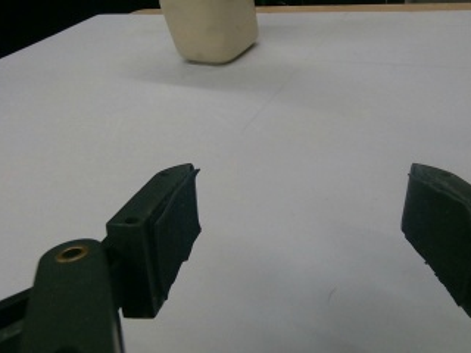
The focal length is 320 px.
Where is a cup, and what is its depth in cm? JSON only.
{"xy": [208, 33], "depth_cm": 32.6}
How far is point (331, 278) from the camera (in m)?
0.149
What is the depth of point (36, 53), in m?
0.500
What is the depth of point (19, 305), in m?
0.059
